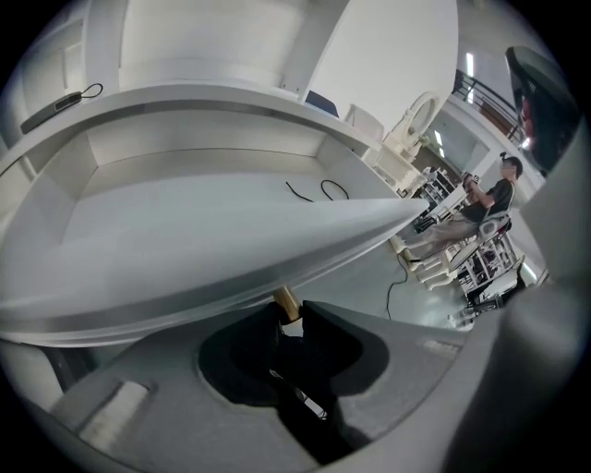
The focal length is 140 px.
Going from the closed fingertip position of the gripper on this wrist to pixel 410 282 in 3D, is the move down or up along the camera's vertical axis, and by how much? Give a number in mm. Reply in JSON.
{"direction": "down", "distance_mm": 474}

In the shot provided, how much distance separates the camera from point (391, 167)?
3.342ft

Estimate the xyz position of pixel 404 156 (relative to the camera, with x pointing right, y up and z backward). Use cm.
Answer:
(126.6, 88.4, -122.4)

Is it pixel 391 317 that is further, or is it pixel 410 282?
pixel 410 282

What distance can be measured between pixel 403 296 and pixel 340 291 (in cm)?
76.8

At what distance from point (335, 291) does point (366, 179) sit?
30.51 inches

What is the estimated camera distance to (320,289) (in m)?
0.84

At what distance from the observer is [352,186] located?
30.6 cm

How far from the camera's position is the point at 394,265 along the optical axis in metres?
1.25

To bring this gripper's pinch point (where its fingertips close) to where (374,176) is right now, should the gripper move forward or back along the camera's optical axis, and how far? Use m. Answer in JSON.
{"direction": "forward", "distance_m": 0.152}

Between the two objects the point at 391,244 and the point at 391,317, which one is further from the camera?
the point at 391,244

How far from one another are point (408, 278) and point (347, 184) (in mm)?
1575

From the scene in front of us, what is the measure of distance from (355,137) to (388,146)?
1244 mm

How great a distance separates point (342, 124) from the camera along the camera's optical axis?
180mm

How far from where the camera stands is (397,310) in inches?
36.48

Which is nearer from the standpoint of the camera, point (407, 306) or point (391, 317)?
point (391, 317)

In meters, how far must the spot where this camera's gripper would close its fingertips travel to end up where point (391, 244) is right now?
1.74

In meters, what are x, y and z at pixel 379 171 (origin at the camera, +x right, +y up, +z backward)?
(0.804, 0.580, -1.108)

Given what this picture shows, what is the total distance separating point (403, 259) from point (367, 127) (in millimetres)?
1444

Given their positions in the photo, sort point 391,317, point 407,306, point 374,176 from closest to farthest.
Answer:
point 374,176
point 391,317
point 407,306

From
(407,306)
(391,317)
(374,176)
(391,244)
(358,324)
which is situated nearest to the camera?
(358,324)

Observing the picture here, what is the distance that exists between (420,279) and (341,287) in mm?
1303

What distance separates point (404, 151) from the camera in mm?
1165

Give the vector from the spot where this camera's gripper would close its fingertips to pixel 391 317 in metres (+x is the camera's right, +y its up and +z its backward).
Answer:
(0.762, -0.605, -0.758)

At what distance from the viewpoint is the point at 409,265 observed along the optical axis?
1.35 meters

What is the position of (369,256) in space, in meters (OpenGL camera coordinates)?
(0.697, -0.205, -1.166)

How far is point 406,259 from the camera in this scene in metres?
1.39
